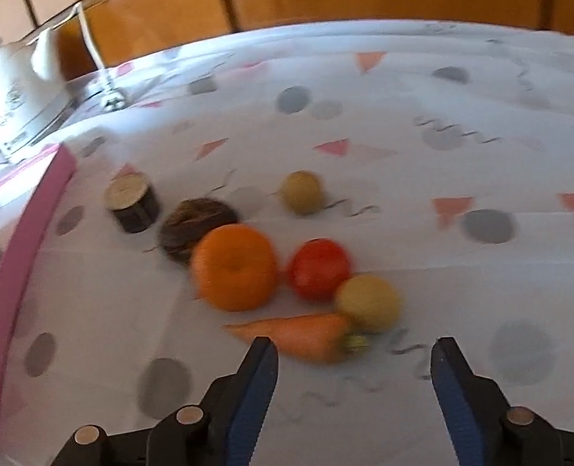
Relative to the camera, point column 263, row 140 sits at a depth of 11 in.
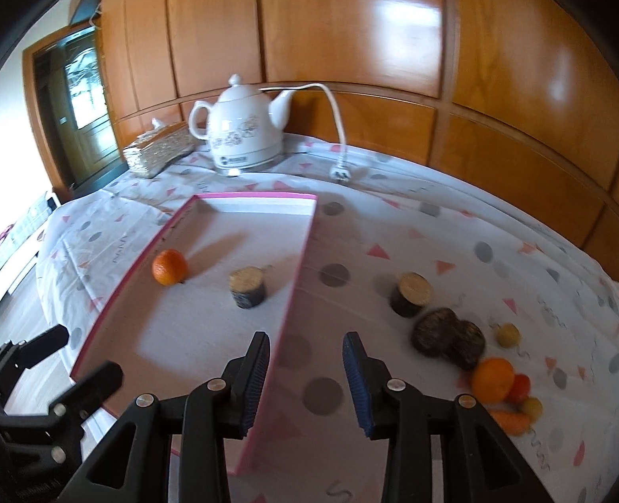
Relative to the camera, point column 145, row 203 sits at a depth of 16 in.
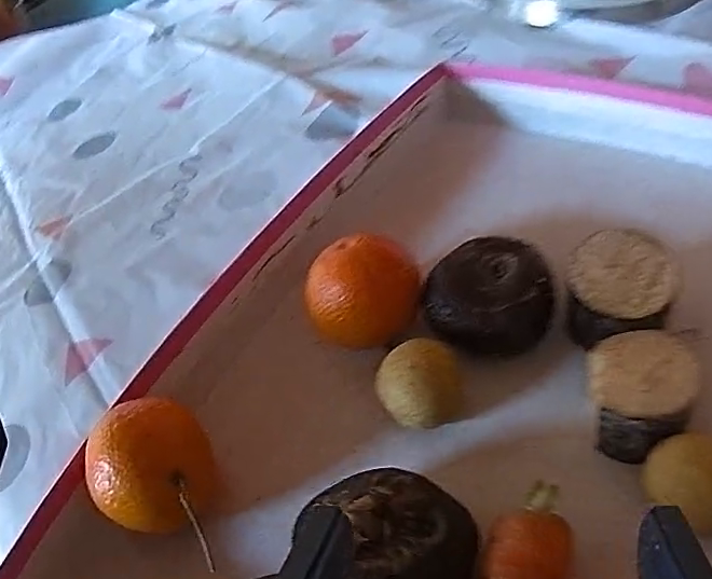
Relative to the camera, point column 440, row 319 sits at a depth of 8 in.
